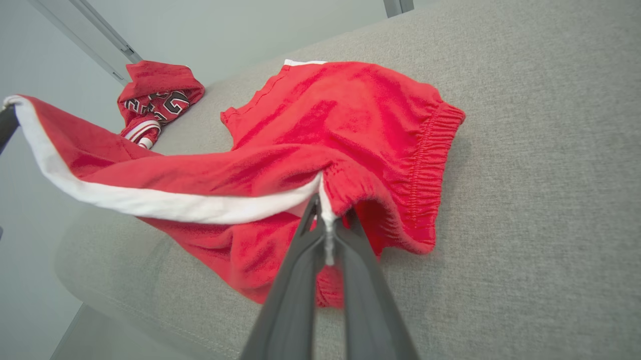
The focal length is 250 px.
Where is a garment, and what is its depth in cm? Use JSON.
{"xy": [163, 89], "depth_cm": 43.8}
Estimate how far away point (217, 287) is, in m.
0.21
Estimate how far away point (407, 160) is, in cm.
15.8
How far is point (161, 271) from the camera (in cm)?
25.8
